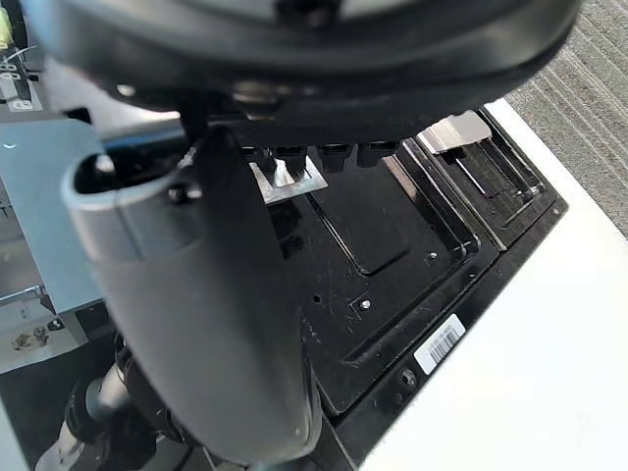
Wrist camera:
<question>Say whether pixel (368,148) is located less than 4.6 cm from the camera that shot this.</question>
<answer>No.</answer>
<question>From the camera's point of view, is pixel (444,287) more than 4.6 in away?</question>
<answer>Yes.</answer>
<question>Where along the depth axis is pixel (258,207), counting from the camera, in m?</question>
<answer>0.063 m.</answer>
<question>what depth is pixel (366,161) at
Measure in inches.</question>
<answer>4.9 in.</answer>
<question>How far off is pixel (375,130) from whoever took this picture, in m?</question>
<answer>0.072 m.</answer>
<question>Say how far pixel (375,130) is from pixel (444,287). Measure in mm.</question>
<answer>168 mm.</answer>
